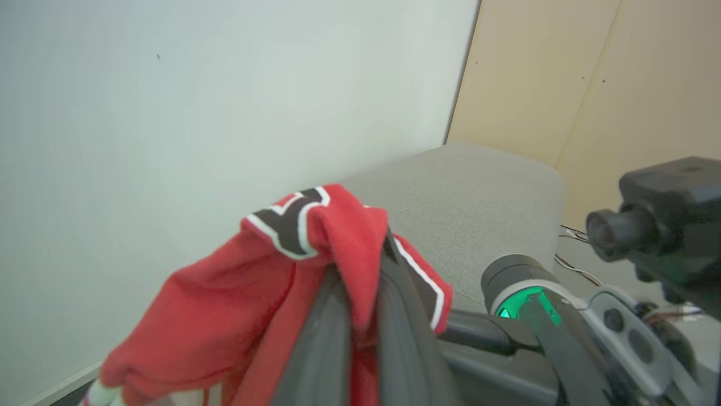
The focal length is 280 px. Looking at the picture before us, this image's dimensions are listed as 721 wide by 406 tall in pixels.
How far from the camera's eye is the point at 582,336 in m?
0.110

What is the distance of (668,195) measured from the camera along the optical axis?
0.285ft

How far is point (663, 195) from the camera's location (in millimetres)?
89

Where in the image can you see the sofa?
(479, 197)

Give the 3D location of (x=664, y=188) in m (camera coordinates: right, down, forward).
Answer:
(0.104, -0.010, 0.089)

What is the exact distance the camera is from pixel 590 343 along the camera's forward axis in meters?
0.107

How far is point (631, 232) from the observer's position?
0.316 ft

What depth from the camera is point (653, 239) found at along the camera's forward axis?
93mm

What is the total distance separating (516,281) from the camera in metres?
0.174

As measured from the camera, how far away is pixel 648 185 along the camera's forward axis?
0.094 metres
